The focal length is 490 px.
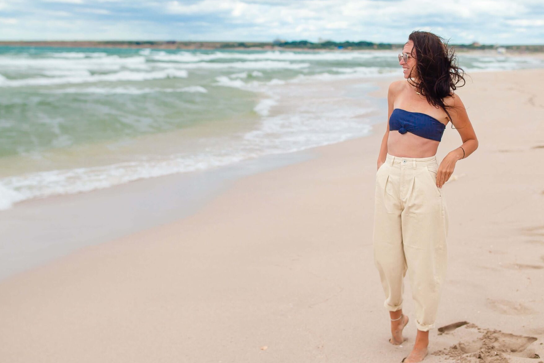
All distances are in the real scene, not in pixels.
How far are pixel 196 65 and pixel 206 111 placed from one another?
30965 mm

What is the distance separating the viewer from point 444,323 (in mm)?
3254

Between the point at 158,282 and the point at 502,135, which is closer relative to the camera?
the point at 158,282

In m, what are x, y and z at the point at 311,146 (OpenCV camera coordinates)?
(0.82, -0.73, 10.15)

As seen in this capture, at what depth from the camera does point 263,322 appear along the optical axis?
3.37 m

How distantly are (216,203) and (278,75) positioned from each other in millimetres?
28583

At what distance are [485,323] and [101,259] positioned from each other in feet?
10.6

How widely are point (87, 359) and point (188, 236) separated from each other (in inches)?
84.3

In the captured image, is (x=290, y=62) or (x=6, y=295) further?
(x=290, y=62)

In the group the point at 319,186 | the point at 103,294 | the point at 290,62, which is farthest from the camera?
the point at 290,62

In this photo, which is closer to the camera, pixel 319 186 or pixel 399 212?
pixel 399 212

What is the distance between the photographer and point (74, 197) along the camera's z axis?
6582mm

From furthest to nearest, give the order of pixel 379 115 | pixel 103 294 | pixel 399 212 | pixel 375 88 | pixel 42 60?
pixel 42 60, pixel 375 88, pixel 379 115, pixel 103 294, pixel 399 212

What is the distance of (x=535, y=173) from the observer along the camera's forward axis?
21.3ft

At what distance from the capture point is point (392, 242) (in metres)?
2.76

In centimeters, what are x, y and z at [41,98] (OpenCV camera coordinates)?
(-833, -300, 1737)

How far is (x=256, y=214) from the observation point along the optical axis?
5726 mm

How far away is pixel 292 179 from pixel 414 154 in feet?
15.5

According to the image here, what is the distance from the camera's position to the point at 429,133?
2.59 m

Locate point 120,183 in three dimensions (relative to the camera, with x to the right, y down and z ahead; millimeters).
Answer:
(-2266, 23, 7288)

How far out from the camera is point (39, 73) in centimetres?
3017

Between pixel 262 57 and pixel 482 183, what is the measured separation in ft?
204

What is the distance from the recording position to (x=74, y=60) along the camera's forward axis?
46.7 metres
